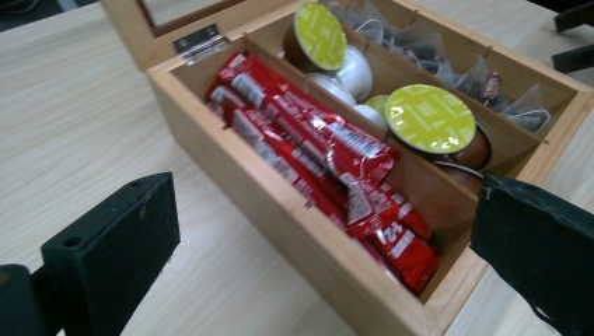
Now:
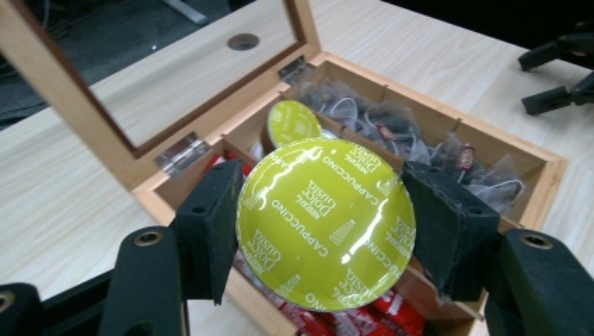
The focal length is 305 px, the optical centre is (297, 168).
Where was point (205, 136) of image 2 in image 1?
[226, 32]
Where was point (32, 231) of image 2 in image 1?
[40, 120]
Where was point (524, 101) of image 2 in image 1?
[554, 58]
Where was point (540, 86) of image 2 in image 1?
[572, 47]
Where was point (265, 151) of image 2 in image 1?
[288, 55]
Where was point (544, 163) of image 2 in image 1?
[575, 93]
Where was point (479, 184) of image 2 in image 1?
[504, 112]
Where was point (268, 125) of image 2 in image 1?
[294, 20]
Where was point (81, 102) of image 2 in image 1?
out of view
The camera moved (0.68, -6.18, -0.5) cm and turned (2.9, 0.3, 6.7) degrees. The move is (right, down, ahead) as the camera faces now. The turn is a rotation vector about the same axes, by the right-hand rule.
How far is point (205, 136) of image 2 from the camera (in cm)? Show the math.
In image 1: (226, 32)
Lens distortion: small
With the camera's turn undone = (226, 32) rotated by (-2.9, -0.3, -6.7) degrees = (212, 59)
Shift in y = 59 - 136 = -77 px
Pixels from centre = 59 - 168 = -109 px
Depth = (focal length · move down - pixels from centre · move ahead) / shift = (305 · (-6.18) - (-109) · (-0.5)) / (-77) = (-1884.9 - 54.5) / (-77) = -1939.4 / (-77) = 25.2 cm
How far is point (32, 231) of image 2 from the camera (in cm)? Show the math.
In image 1: (40, 120)
Lens distortion: small
With the camera's turn undone = (40, 120) rotated by (-2.9, -0.3, -6.7) degrees = (35, 166)
Shift in y = 166 - 231 = -65 px
Pixels from centre = 166 - 168 = -2 px
Depth = (focal length · move down - pixels from centre · move ahead) / shift = (305 · (-6.18) - (-2) · (-0.5)) / (-65) = (-1884.9 - 1) / (-65) = -1885.9 / (-65) = 29.0 cm
